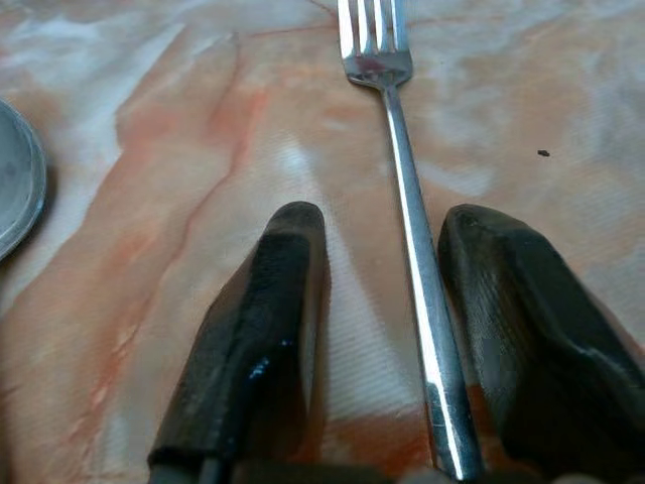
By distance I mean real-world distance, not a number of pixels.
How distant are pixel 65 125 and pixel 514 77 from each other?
15.9cm

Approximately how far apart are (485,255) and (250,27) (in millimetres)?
140

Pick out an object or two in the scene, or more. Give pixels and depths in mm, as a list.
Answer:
- fork (404, 202): 109 mm

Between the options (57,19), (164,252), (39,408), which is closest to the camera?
(39,408)

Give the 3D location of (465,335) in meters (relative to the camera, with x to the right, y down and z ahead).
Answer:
(0.033, 0.022, 0.093)

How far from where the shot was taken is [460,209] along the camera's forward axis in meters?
0.10

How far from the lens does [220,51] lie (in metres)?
0.16

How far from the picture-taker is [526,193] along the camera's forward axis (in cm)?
11.2

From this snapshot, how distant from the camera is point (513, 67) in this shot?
14.4 centimetres

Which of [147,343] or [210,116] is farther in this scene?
[210,116]

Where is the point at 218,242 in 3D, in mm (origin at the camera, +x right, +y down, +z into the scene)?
(-29, 1, 111)

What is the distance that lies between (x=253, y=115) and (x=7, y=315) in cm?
9.1

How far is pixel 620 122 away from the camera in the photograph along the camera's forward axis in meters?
0.12

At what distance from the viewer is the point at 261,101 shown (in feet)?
0.47

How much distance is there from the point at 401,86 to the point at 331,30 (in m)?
0.04

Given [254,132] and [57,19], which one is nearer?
[254,132]

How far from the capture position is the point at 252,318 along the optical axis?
6.2 centimetres

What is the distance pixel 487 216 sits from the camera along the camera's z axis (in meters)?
0.10
